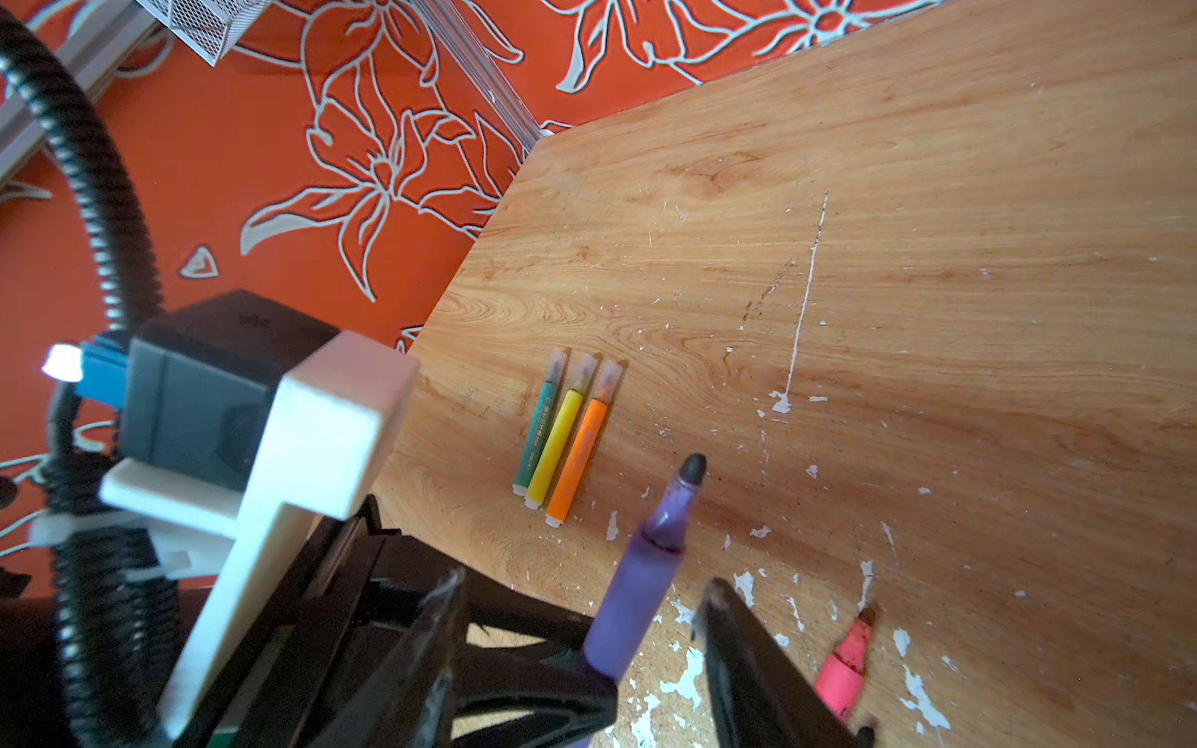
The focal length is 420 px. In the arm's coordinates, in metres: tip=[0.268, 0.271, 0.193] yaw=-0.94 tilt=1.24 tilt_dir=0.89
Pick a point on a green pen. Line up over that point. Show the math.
Green pen: pixel (538, 434)
Where the gripper would land: (652, 624)
Error right in the picture: about -0.164 m
Error up in the picture: about 0.173 m
Picture right, in the arm's axes = (cos(yaw), sin(yaw)) = (cos(-0.94), sin(-0.94)) = (0.590, -0.808)
Picture up, in the arm's axes = (-sin(yaw), cos(yaw)) = (0.808, 0.590)
Move = error right * picture right + error up * picture up = -0.164 * (0.590, -0.808) + 0.173 * (0.808, 0.590) = (0.043, 0.235) m
New position = tip + move = (0.268, 0.271) + (0.043, 0.235) = (0.311, 0.506) m
Length of the move = sqrt(0.043^2 + 0.235^2) = 0.239 m
Lined up to begin with (within 0.02 m)? 0.239 >= 0.02, so no
